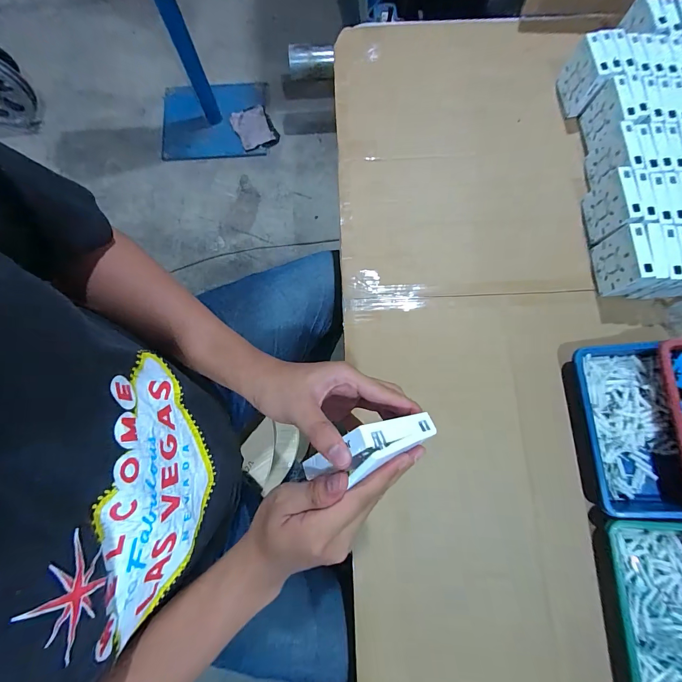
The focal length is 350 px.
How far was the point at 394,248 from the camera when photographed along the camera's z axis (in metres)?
0.608

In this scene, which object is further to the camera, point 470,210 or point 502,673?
point 470,210

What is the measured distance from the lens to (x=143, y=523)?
257 mm

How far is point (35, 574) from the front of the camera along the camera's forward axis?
179mm

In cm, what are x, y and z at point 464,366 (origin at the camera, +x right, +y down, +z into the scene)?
(20.8, 4.3, 58.2)

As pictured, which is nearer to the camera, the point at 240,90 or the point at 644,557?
the point at 644,557

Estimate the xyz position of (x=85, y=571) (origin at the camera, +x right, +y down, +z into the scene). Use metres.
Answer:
(-0.154, 0.139, 0.208)

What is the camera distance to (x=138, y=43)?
162.5 centimetres

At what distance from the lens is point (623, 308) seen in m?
0.559

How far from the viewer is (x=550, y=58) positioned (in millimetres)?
666

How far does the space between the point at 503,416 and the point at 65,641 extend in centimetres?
56.0

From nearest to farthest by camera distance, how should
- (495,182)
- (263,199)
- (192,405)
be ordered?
1. (192,405)
2. (495,182)
3. (263,199)

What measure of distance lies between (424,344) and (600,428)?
0.279 metres

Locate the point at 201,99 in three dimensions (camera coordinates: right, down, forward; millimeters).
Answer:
(-623, -1079, 1541)

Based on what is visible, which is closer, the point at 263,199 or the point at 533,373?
the point at 533,373

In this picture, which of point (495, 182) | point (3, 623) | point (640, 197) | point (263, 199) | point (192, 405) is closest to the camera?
point (3, 623)

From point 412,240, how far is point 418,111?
0.842 ft

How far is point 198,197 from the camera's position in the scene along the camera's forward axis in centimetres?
145.9

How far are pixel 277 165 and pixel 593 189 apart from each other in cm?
125.2

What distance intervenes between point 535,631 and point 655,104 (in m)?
0.794

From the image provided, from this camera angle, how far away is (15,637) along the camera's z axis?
0.555ft

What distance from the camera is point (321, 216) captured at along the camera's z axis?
1.401 metres

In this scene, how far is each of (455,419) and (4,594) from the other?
542mm
